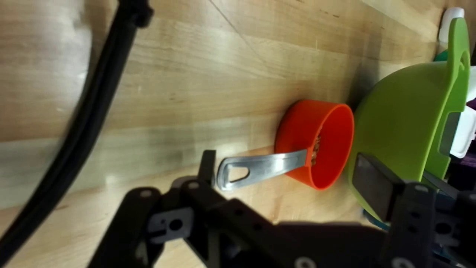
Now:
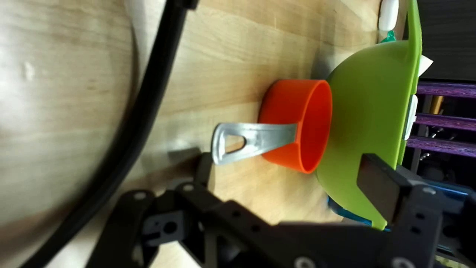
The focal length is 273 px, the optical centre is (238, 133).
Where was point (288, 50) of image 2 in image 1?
[327, 67]
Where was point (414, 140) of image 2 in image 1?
[475, 159]
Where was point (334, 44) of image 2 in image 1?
[379, 59]
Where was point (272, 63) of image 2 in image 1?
[311, 79]
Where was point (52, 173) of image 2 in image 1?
[143, 153]
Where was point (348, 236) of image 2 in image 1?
on the gripper
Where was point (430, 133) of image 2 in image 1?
out of view
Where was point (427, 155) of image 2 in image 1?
out of view
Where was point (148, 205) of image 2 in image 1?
on the gripper
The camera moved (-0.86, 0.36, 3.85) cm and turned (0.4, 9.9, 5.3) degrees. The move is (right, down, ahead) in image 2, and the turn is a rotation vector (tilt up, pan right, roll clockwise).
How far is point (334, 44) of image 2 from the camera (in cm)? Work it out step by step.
Same point in image 1: (379, 59)
Lens distortion: small
Corrected for the turn = (379, 59) rotated by (-0.4, -9.9, -5.3) degrees = (317, 56)
Shift in x = 317 − 334 = -17 px
Pixels from centre = 317 − 238 = 79 px
Depth = (focal length × move right − pixels from centre × move ahead) / shift = (273 × (-0.86) − 79 × 3.85) / (-17) = (-234.78 − 304.15) / (-17) = -538.93 / (-17) = 31.7 cm
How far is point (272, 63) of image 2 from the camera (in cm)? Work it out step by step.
Same point in image 1: (311, 79)
Lens distortion: small
Corrected for the turn = (311, 79) rotated by (-0.4, -9.9, -5.3) degrees = (257, 78)
Shift in x = 257 − 272 = -15 px
Pixels from centre = 257 − 238 = 19 px
Depth = (focal length × move right − pixels from centre × move ahead) / shift = (273 × (-0.86) − 19 × 3.85) / (-15) = (-234.78 − 73.15) / (-15) = -307.93 / (-15) = 20.5 cm
